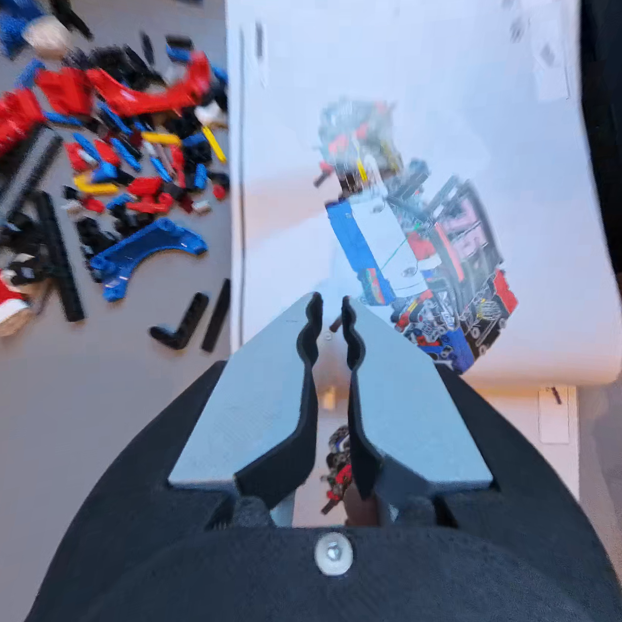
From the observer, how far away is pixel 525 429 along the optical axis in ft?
0.579

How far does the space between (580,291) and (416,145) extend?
0.114 meters

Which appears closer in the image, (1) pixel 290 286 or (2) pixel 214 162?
(1) pixel 290 286

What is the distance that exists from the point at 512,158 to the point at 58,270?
0.916 ft

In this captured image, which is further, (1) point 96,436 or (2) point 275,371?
(1) point 96,436

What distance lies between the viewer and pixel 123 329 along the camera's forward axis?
221mm

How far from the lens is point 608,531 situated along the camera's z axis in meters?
0.168

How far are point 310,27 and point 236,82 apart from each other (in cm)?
6.0

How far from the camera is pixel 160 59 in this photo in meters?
0.230

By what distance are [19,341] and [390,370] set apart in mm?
258

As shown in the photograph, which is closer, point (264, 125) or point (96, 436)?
point (264, 125)

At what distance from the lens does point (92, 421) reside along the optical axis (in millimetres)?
219

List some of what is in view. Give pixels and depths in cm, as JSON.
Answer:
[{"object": "open manual", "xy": [427, 134], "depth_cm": 18.6}]

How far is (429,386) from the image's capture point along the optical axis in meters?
0.084

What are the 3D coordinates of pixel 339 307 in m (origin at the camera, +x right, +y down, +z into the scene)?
(0.016, -0.001, 0.168)

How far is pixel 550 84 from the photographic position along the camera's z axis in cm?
18.5

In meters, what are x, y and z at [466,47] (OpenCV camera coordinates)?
(0.093, -0.155, 0.197)

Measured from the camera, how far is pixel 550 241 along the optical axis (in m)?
0.156
